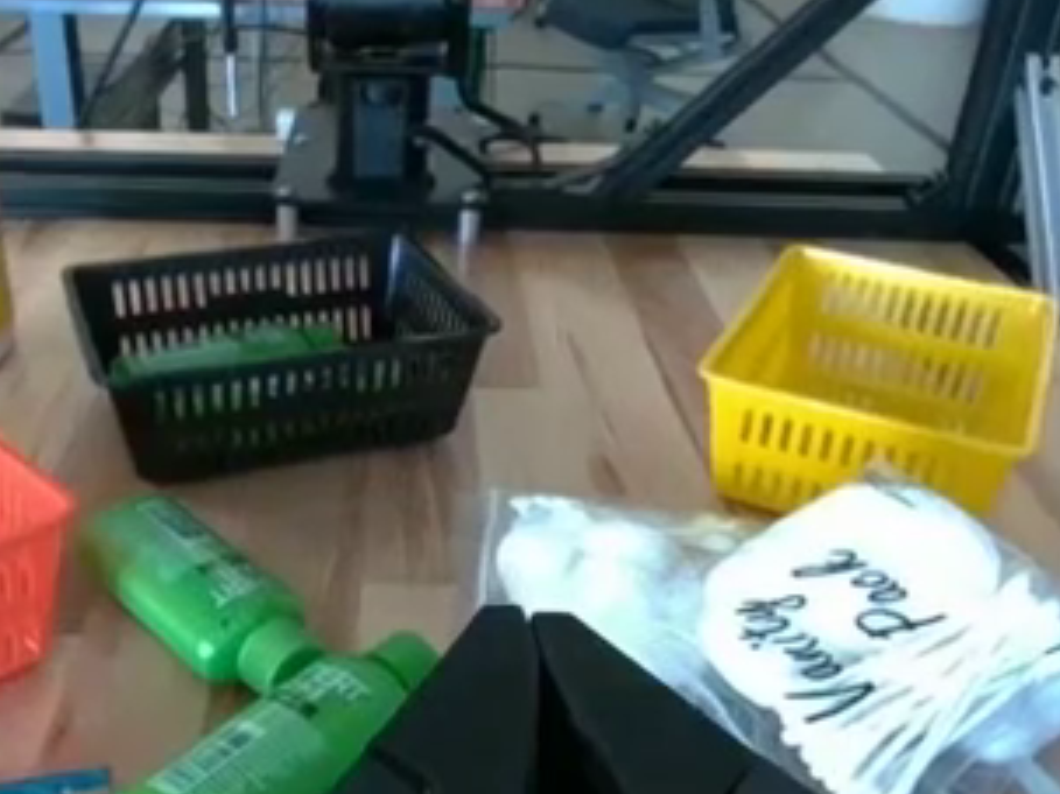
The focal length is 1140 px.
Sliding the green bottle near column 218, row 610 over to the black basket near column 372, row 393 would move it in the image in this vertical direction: up.
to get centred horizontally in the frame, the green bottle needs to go right.
